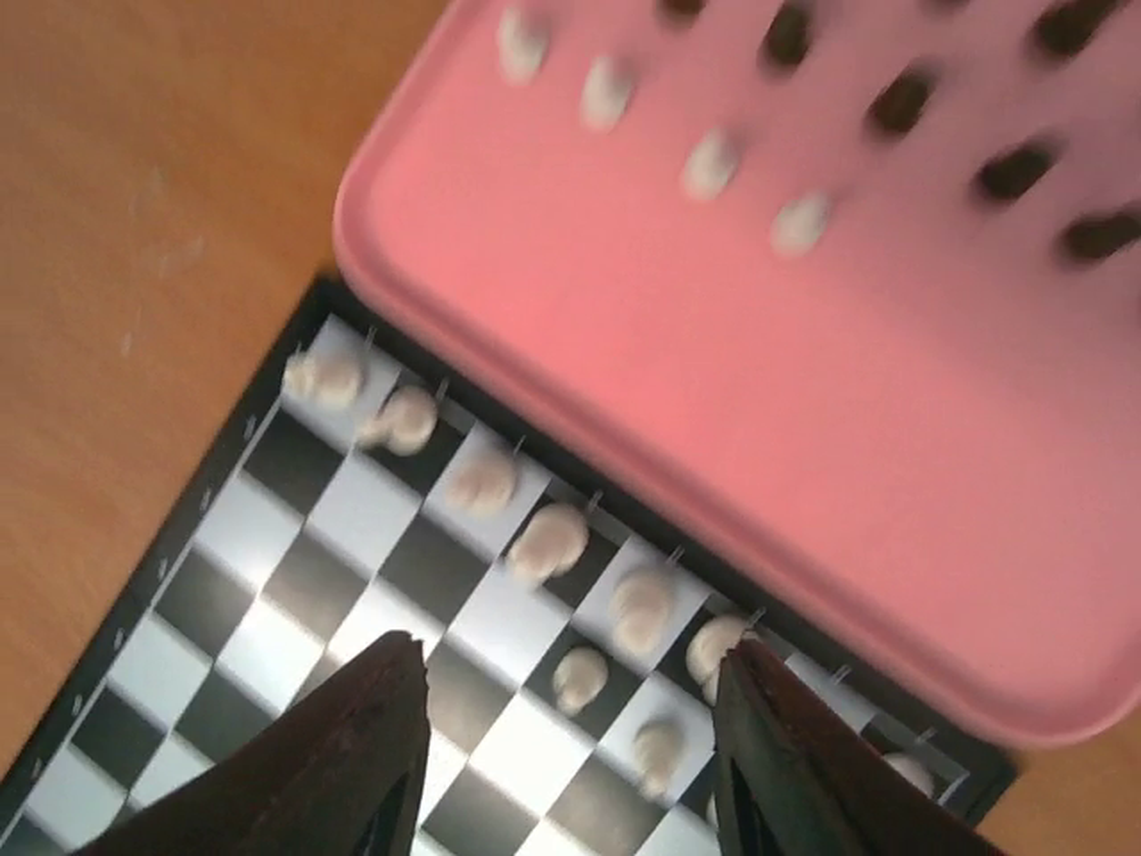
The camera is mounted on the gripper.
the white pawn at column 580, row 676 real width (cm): 2.2
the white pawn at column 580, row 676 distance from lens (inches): 9.1
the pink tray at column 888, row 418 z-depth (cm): 22.9
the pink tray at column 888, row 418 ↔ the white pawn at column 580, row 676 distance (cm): 13.3
